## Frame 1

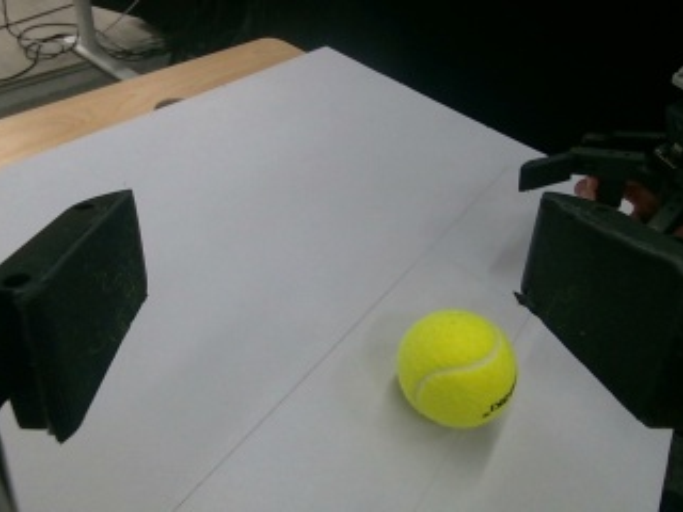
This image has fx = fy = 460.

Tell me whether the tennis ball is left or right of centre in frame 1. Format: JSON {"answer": "right"}
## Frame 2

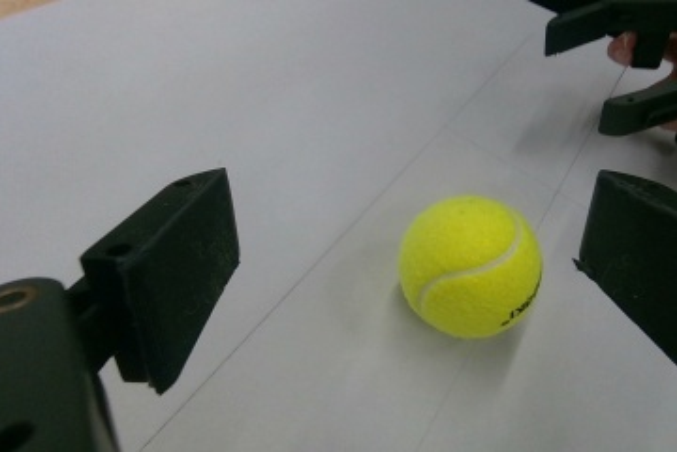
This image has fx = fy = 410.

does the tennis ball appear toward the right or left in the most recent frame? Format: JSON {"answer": "right"}
